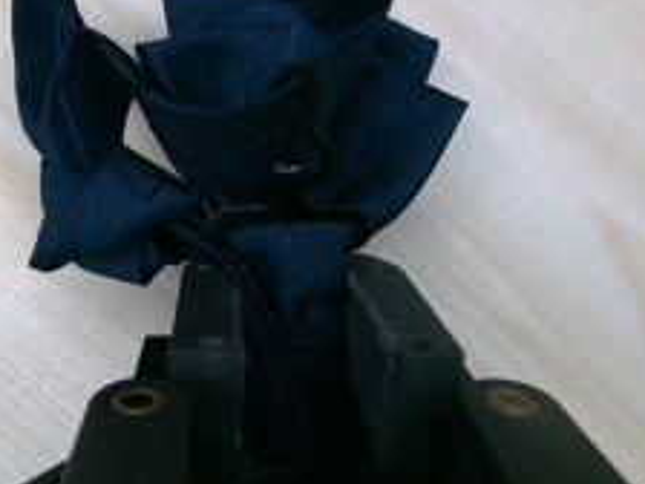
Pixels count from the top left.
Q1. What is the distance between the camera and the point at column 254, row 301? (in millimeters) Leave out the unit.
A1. 91

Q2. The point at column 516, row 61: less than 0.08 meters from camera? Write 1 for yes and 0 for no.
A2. 0

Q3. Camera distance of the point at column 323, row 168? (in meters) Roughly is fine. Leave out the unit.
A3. 0.09

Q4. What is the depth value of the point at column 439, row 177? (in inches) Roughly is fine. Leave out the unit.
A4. 5

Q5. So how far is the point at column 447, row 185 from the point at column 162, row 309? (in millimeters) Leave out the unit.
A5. 62

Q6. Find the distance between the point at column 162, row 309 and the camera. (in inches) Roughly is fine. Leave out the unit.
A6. 5

